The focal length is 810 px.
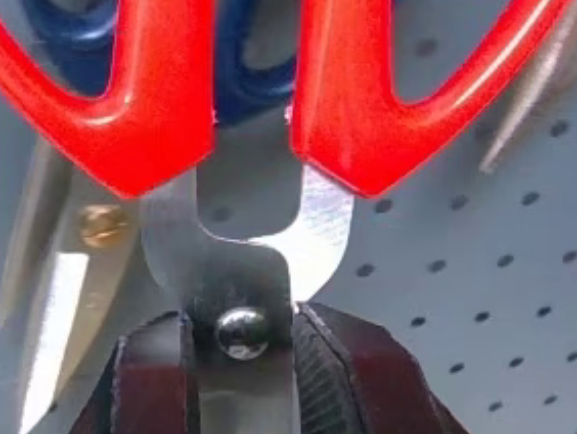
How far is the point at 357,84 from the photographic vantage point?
8.7 cm

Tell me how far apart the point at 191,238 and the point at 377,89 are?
0.090ft

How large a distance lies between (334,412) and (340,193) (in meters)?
0.028

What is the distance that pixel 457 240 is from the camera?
0.275 m

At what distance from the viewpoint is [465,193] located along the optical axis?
26.3cm

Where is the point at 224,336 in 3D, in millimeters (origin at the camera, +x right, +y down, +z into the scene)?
(-8, 15, 101)

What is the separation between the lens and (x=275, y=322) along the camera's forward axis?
4.03 inches

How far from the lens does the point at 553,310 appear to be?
312 millimetres

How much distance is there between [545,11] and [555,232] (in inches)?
7.97

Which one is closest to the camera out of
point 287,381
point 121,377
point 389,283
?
point 121,377

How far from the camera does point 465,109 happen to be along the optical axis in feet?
0.304

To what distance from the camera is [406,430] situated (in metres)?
0.073

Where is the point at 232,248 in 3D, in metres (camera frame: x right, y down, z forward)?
(-0.007, 0.004, 0.098)

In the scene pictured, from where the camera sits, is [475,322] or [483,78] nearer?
[483,78]

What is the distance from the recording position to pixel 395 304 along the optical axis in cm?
28.5

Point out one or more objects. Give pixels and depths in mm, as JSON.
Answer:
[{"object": "red-handled scissors", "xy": [166, 76], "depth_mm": 84}]

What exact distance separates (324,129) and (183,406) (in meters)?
0.033

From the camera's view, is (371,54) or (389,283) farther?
(389,283)
